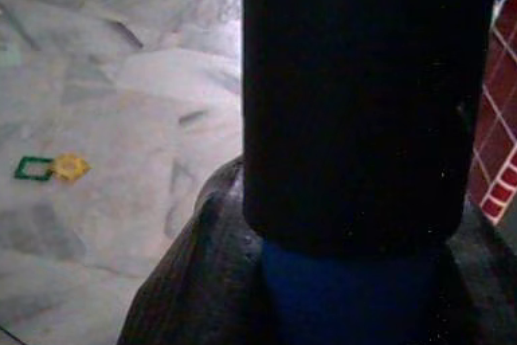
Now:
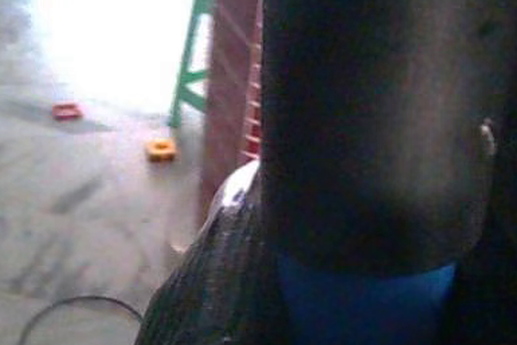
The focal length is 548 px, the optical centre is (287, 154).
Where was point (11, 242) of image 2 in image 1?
[196, 200]
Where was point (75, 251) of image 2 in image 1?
hidden
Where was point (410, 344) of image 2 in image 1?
on the gripper
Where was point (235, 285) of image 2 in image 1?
on the gripper
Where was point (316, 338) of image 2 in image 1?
on the gripper
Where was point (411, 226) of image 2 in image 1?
on the gripper
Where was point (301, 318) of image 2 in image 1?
on the gripper
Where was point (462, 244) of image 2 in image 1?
on the gripper
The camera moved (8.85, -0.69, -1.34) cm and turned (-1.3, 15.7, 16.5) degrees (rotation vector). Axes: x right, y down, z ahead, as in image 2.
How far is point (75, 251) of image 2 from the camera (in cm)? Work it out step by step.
Match in image 1: hidden, so can't triangulate
Estimated depth ≈ 112.9 cm
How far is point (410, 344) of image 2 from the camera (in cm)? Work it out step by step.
Match in image 1: it moves with the camera, so can't triangulate
Estimated depth ≈ 6.1 cm
